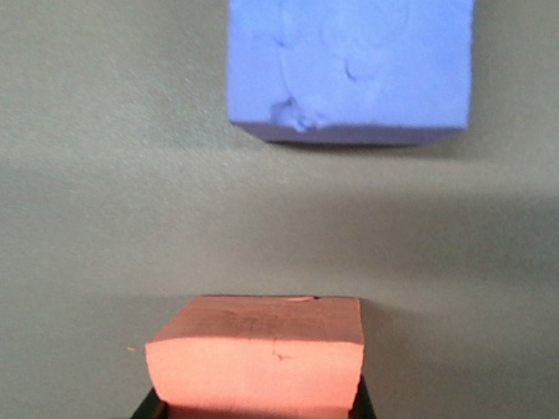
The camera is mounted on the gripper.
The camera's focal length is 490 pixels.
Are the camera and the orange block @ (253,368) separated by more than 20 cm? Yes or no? no
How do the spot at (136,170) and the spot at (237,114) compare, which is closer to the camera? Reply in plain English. Comparing the spot at (136,170) with the spot at (237,114), the nearer to the camera is the spot at (237,114).
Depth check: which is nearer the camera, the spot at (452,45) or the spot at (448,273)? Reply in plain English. Between the spot at (452,45) and the spot at (448,273), the lens is nearest to the spot at (452,45).
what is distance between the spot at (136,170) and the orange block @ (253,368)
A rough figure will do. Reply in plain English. The segment joining the spot at (136,170) and the orange block @ (253,368) has a length of 10 cm.
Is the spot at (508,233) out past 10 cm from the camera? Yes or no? yes
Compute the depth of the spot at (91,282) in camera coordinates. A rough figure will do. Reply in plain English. The depth of the spot at (91,282) is 20 cm.
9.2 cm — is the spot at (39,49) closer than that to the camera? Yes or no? no
